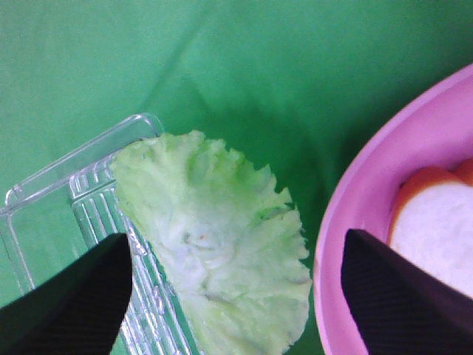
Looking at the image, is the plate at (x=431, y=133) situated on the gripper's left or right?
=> right
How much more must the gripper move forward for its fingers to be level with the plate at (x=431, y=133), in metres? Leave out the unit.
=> 0.041
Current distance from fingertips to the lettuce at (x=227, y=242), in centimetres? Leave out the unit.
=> 3.5
